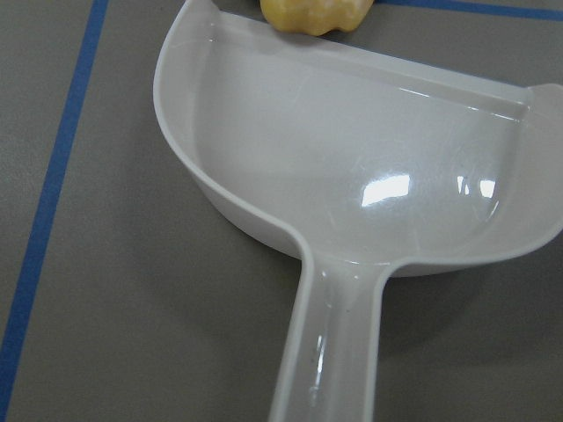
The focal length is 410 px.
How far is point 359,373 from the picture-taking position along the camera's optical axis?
0.484ft

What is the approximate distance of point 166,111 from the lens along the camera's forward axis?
0.20 metres

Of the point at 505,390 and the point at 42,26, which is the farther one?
the point at 42,26

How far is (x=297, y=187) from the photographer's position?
236mm

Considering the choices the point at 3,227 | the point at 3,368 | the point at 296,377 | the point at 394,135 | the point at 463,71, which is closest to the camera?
the point at 296,377

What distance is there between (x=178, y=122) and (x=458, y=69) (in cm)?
19.1

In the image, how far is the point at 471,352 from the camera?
0.692ft

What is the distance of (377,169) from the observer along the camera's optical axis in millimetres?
244

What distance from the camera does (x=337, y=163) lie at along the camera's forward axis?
244 millimetres

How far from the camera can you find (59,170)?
0.23 metres

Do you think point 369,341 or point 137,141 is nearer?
point 369,341

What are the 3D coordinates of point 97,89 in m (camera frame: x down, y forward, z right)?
(-0.076, 0.251, -0.114)

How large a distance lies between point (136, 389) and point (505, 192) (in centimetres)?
22.9

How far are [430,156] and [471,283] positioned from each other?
0.08m

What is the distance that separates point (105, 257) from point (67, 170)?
0.06 metres

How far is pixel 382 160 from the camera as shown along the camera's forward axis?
0.809ft

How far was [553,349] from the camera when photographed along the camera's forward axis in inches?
8.44

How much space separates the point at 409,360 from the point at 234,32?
227 millimetres

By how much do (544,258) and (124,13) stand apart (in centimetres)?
30.4

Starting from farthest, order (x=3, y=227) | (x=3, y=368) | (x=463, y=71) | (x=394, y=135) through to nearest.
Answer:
1. (x=463, y=71)
2. (x=394, y=135)
3. (x=3, y=227)
4. (x=3, y=368)

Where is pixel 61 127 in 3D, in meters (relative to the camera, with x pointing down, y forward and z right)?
(-0.051, 0.240, -0.130)

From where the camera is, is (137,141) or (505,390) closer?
(505,390)

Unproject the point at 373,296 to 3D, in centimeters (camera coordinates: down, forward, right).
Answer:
(3.3, 16.1, 3.6)
